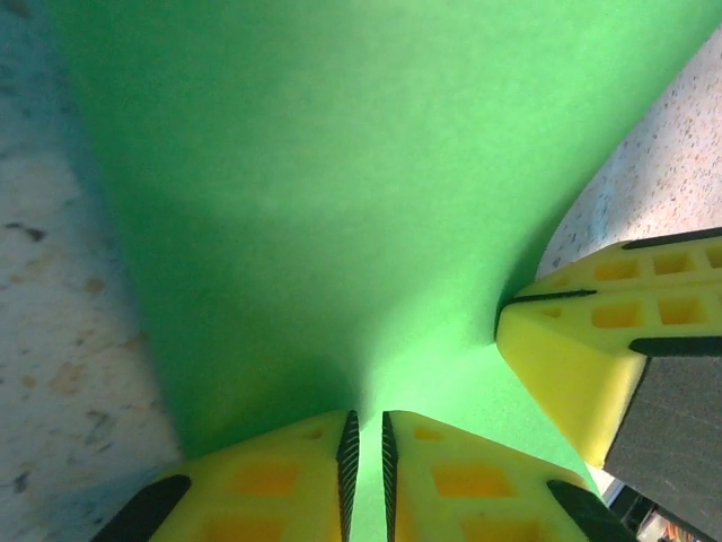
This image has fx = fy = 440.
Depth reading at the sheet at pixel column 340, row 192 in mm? ~69 mm
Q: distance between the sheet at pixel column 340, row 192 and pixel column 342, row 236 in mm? ~8 mm
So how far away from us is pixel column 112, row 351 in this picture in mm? ~57 mm
